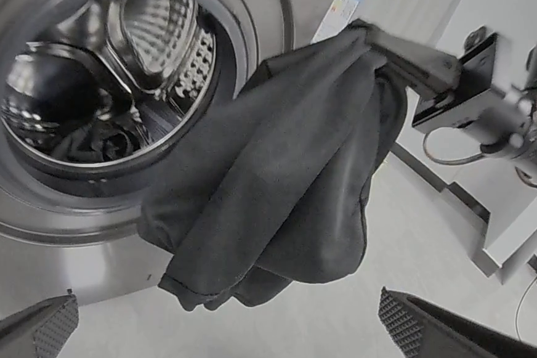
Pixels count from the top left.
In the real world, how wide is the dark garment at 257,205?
~16.6 centimeters
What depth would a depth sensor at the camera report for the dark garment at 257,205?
~23.1 centimeters
